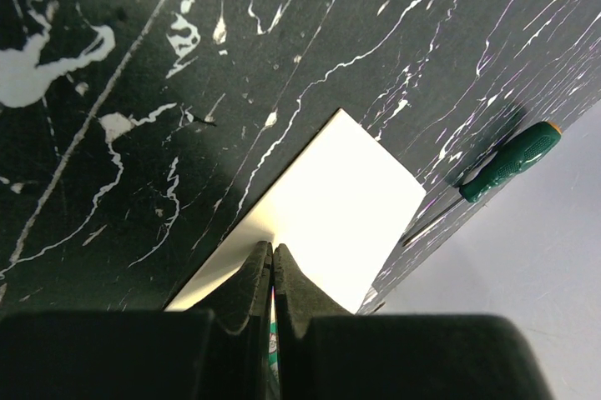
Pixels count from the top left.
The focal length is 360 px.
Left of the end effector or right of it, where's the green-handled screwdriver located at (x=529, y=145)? right
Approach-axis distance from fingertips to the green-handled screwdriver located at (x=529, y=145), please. roughly 5.5 inches
